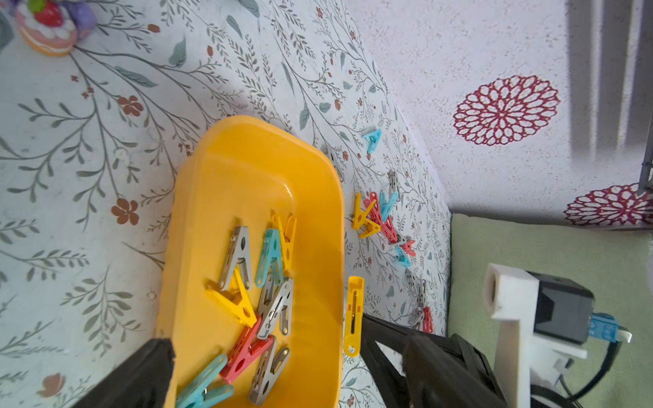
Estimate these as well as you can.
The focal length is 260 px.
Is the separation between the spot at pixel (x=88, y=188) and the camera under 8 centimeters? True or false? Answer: False.
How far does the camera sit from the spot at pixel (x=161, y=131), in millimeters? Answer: I'd estimate 200 millimeters.
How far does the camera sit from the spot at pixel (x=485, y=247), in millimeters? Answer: Depth: 754 millimeters.
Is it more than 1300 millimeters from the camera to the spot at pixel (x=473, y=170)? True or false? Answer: False.
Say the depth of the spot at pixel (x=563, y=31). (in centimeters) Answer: I'd estimate 46.7 centimeters.
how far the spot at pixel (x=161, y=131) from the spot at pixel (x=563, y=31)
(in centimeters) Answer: About 60.9 centimeters apart.
